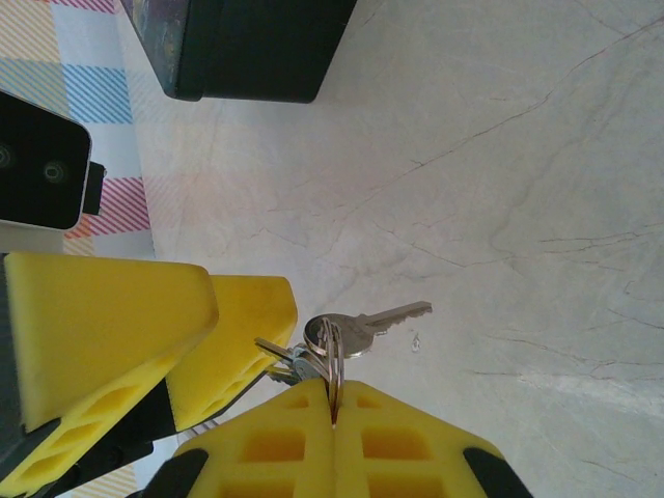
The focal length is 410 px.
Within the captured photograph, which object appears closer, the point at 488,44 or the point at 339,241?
the point at 488,44

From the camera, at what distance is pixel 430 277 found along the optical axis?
199 mm

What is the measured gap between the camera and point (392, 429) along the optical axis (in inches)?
2.76

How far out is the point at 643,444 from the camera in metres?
0.136

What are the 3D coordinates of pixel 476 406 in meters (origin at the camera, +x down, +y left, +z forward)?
(0.073, -0.070, 0.189)

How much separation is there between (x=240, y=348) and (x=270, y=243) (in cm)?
19.6

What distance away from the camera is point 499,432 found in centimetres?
18.1

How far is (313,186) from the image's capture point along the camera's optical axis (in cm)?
26.4

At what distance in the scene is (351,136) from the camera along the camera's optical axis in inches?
9.00

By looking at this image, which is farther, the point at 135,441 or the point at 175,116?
the point at 175,116

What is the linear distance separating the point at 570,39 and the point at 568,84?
0.046 feet

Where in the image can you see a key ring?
[330, 355]

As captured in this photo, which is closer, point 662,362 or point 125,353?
point 125,353

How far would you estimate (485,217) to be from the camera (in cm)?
17.0

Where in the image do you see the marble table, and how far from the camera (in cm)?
(498, 156), 16.1 cm

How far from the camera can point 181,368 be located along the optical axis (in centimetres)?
13.7

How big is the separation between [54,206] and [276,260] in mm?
183

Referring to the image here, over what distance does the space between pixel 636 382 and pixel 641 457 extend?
0.026 metres

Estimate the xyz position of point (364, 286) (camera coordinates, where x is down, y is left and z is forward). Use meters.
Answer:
(0.021, -0.022, 0.240)
